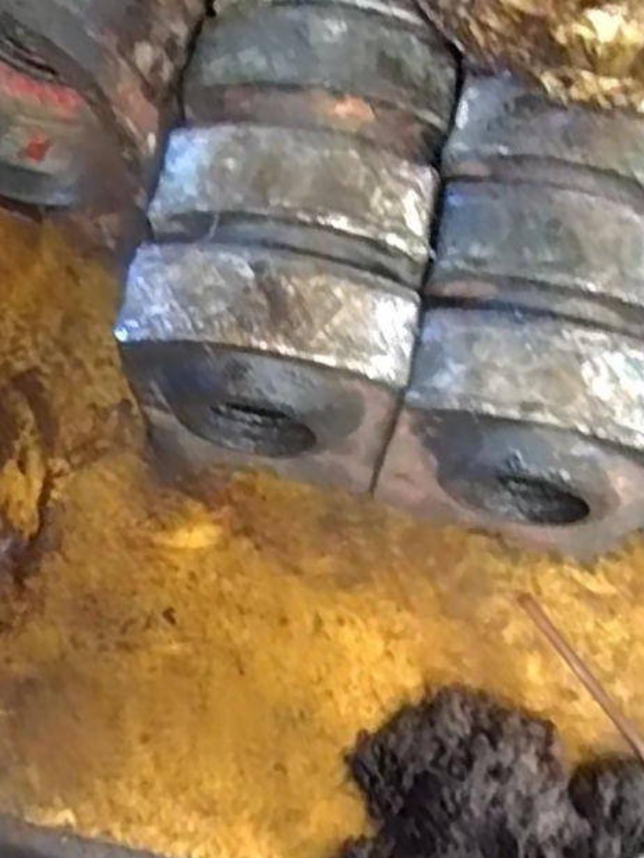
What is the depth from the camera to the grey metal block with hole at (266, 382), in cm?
60.1
